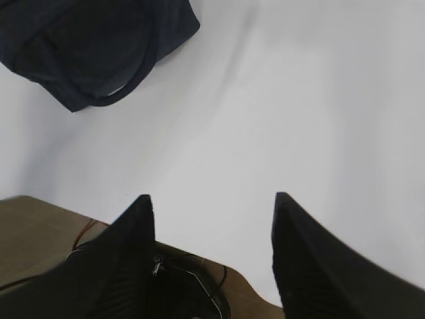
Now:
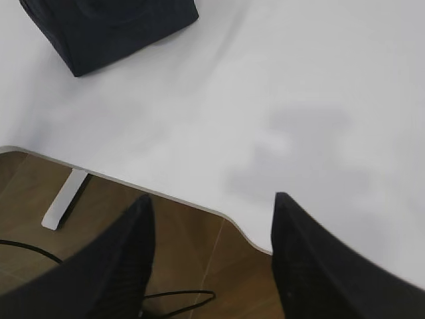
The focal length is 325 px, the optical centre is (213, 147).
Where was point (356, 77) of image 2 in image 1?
[372, 112]
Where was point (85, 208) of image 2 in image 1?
hidden
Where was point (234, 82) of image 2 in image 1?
[241, 118]
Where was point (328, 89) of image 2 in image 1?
[340, 128]
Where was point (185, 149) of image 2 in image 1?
[193, 199]
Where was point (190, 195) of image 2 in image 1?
[200, 249]
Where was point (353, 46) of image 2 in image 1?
[373, 69]
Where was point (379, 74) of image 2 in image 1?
[397, 109]
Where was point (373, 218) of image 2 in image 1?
hidden
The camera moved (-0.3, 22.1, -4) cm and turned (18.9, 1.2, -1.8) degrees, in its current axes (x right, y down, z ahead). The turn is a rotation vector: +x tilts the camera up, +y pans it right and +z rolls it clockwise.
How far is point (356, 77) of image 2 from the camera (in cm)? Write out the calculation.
Same point in image 1: (372, 112)
Lens distortion: small
With the camera's turn undone = (372, 112) rotated by (-18.9, -1.2, 1.8) degrees = (366, 225)
Shift in y = 225 - 77 = 148 px
Pixels from centre = 225 - 147 = 78 px
Depth = (focal length * move down - pixels from centre * move ahead) / shift = (325 * 22.1 - 78 * (-4)) / 148 = (7182.5 - (-312)) / 148 = 7494.5 / 148 = 50.6 cm
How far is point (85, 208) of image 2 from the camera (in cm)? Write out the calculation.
Same point in image 1: hidden, so can't triangulate
Estimated depth ≈ 124.2 cm
